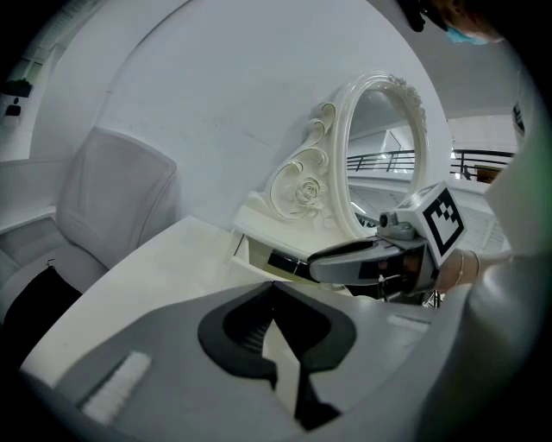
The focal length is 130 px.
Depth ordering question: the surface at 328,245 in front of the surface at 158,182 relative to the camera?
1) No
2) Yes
1) No
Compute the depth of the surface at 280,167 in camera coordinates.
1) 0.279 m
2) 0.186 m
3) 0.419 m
1) 0.279 m
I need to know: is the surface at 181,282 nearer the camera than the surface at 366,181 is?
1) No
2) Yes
2) Yes
